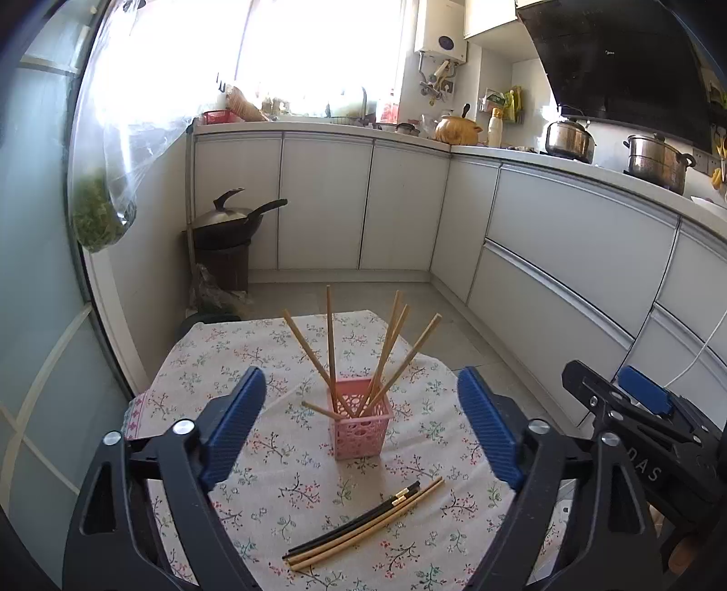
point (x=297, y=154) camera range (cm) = 107.1
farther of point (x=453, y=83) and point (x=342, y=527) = point (x=453, y=83)
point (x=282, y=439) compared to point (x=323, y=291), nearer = point (x=282, y=439)
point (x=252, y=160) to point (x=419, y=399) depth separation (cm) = 55.8
